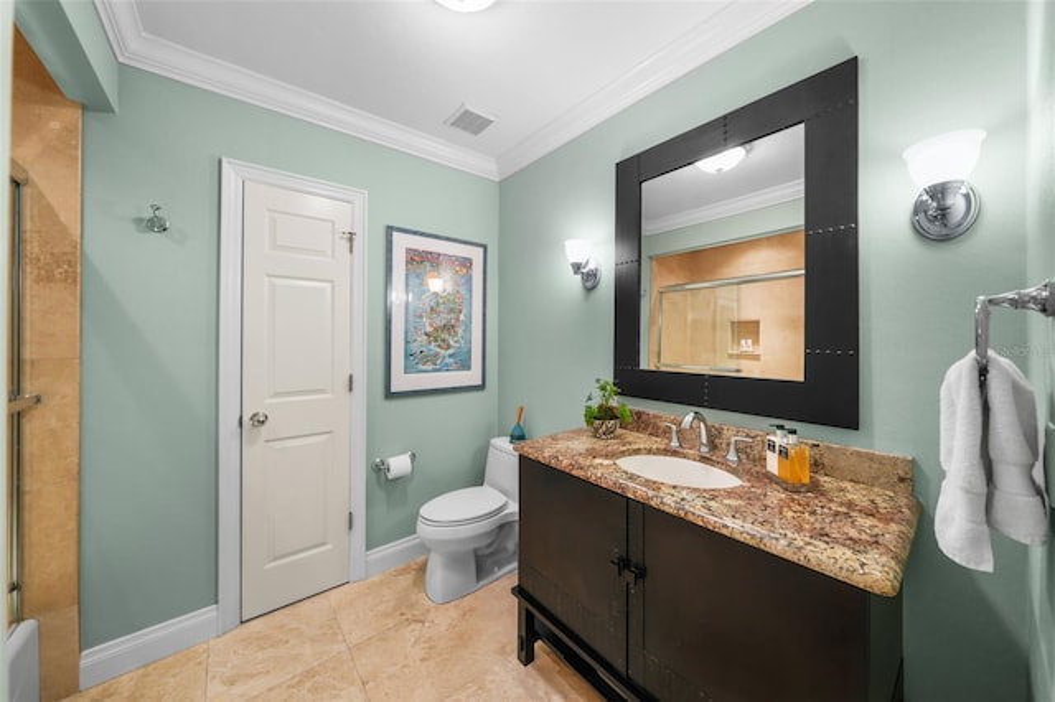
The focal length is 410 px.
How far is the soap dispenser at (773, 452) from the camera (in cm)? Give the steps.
Endpoints: (778, 423), (770, 473)
Actual size ≈ 16.3 cm
Size in the image = √((778 - 770)² + (473 - 423)²) = 51 px
Depth = focal length × actual size / size in the image = 410 × 16.3 / 51 = 131.0 cm
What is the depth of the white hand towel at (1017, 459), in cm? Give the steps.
Endpoints: (1014, 364), (1016, 541)
Actual size ≈ 30.8 cm
Size in the image = √((1016 - 1014)² + (541 - 364)²) = 177 px
Depth = focal length × actual size / size in the image = 410 × 30.8 / 177 = 71.3 cm
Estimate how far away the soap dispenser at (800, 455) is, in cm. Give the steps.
Endpoints: (797, 433), (799, 485)
Actual size ≈ 15.6 cm
Size in the image = √((799 - 797)² + (485 - 433)²) = 52 px
Depth = focal length × actual size / size in the image = 410 × 15.6 / 52 = 123.0 cm
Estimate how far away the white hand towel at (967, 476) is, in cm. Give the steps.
Endpoints: (962, 357), (976, 571)
Actual size ≈ 37.9 cm
Size in the image = √((976 - 962)² + (571 - 357)²) = 214 px
Depth = focal length × actual size / size in the image = 410 × 37.9 / 214 = 72.6 cm
